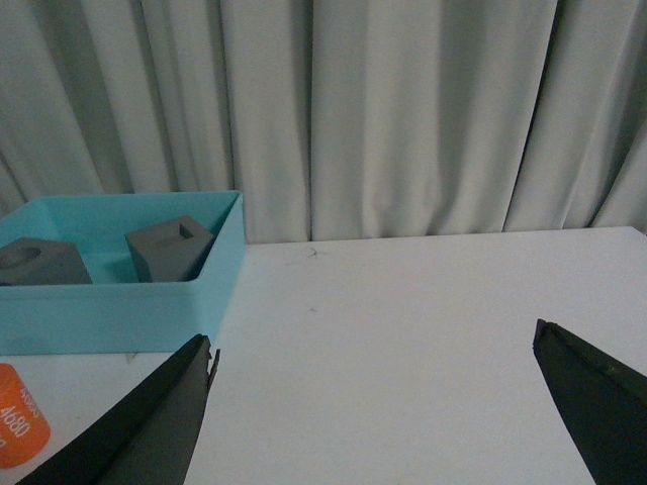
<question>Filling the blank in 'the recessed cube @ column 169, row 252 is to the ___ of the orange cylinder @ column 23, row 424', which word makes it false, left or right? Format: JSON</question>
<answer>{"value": "left"}</answer>
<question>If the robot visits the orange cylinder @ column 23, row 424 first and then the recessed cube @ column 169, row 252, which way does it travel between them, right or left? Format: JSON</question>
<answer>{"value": "right"}</answer>
